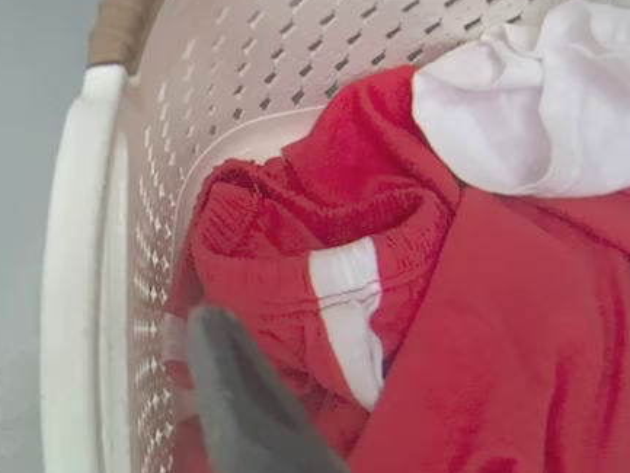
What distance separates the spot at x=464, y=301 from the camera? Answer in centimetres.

about 23.6 cm

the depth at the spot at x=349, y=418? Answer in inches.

about 9.3 in

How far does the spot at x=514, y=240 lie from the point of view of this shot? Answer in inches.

about 10.1 in

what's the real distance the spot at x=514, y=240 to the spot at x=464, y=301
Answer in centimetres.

about 3.2 cm

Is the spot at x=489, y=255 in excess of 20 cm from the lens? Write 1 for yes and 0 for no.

1

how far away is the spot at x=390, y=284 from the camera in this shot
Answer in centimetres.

about 23.7 cm

